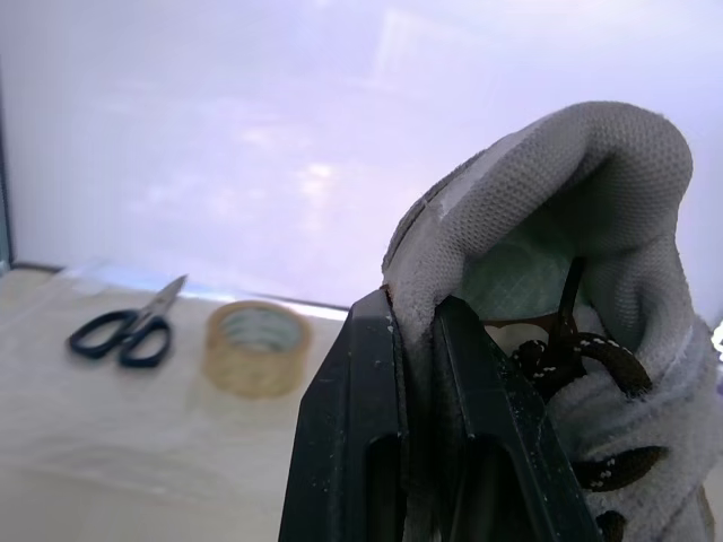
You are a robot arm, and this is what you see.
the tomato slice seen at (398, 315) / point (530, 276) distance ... No tomato slice visible.
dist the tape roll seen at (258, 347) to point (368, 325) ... 358mm.
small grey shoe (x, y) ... (532, 181)
